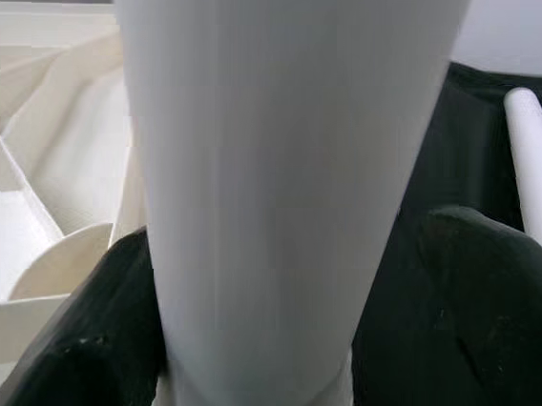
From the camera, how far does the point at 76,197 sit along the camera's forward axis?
22.7 cm

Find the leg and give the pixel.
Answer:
[285,183]

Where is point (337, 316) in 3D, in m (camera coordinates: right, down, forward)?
(0.011, 0.019, 0.065)

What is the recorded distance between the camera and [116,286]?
64 mm

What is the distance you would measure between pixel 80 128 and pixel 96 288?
273 millimetres

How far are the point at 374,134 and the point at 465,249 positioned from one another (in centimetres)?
3.9

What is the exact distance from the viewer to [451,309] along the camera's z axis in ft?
0.27

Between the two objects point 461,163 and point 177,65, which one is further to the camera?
point 461,163

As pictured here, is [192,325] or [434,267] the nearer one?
[192,325]

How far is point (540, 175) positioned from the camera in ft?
0.83

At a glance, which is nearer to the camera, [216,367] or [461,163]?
[216,367]

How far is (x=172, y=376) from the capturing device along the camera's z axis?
0.07 meters

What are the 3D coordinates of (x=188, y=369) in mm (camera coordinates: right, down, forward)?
(-14, 28, 67)

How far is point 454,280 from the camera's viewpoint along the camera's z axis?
0.266 ft

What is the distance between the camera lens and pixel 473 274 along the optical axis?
0.245ft

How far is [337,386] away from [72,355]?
4.9cm

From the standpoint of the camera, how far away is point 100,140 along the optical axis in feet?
0.94
